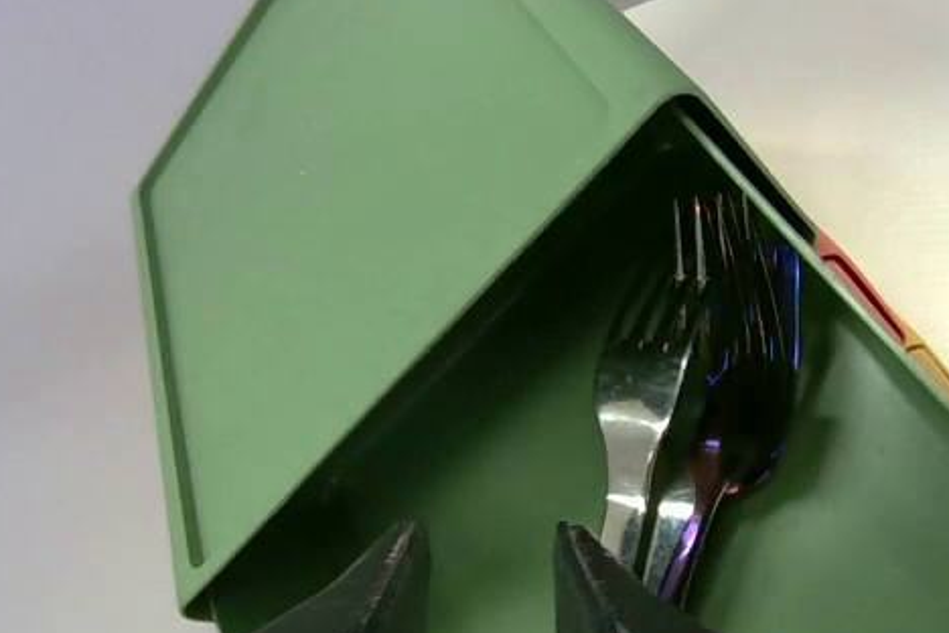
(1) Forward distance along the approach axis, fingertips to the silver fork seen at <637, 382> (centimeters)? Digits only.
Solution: 6
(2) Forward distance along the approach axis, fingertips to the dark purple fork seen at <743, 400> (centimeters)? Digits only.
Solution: 5
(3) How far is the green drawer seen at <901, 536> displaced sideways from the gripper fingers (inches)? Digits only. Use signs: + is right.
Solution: 3
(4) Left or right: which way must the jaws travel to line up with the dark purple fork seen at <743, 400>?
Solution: right
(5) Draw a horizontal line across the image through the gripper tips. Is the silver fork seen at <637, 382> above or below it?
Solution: Above
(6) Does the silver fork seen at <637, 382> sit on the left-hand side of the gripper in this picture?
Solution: No
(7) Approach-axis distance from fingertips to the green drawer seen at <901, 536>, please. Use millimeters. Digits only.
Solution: 12
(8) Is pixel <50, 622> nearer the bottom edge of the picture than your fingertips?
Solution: Yes
